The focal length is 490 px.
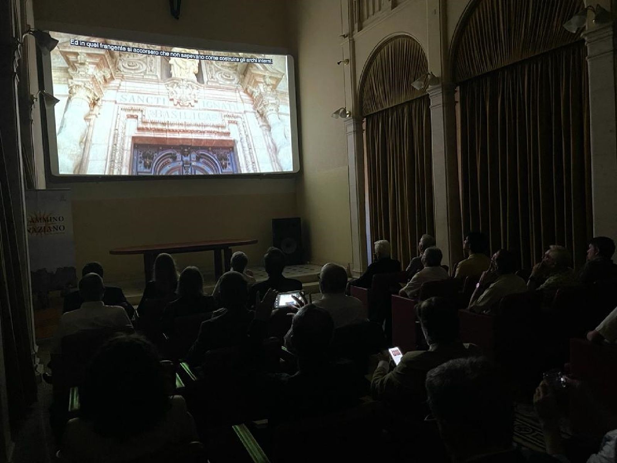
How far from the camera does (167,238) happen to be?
31.1ft

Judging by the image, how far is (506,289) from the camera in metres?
3.47

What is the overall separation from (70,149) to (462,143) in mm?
6362

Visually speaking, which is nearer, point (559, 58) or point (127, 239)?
point (559, 58)

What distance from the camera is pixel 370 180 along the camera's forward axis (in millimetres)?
8305

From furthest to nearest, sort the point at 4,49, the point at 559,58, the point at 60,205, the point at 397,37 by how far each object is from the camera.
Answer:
the point at 397,37 > the point at 60,205 > the point at 559,58 > the point at 4,49

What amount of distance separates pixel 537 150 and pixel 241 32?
268 inches

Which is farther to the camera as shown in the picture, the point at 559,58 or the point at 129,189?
the point at 129,189

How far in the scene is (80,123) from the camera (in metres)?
8.36

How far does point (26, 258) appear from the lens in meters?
4.03

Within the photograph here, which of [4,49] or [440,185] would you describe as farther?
[440,185]

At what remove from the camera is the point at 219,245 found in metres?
7.93

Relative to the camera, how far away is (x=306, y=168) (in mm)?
10234

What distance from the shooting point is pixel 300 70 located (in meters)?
10.1

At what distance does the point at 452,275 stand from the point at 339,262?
3.27m

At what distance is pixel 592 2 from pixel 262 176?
6643 mm

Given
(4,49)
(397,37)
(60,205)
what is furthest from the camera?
(397,37)

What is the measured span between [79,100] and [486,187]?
22.1 feet

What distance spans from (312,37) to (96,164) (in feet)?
15.5

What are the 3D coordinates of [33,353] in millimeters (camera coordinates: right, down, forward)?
(-2374, 1054, 4230)

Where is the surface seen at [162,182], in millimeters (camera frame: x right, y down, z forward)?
(-2799, -938, 9414)

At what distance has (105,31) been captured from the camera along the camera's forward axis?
28.5 ft

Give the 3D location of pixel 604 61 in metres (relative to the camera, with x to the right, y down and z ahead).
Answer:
(2.74, -1.57, 4.54)
